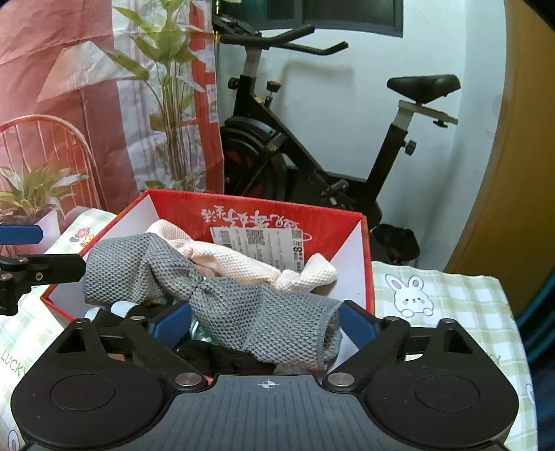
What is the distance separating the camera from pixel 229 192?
115.2 cm

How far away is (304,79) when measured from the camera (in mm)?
995

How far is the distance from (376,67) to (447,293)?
94.1 centimetres

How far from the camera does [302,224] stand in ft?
1.052

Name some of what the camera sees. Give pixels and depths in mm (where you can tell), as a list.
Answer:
- grey knitted cloth [243,305]: 213 mm
- cream knitted cloth [225,257]: 302 mm
- red cardboard box [368,264]: 231 mm
- plant [35,194]

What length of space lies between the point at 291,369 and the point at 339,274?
128 millimetres

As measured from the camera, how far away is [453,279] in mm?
378

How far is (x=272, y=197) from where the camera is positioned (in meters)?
1.105

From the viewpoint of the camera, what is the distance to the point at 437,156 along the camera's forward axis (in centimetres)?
89.3

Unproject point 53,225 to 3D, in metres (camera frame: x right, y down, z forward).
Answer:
(-0.523, -0.041, 0.478)

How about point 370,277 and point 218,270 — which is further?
point 218,270

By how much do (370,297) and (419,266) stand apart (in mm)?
1041

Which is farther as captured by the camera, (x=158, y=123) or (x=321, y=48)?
(x=321, y=48)

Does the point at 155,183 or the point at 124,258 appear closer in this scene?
the point at 124,258

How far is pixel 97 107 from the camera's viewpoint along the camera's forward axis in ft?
1.569

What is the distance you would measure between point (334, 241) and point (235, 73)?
940 millimetres

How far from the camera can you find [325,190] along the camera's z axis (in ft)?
2.434

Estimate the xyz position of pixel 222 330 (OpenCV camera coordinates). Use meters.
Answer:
(-0.036, 0.074, 0.207)
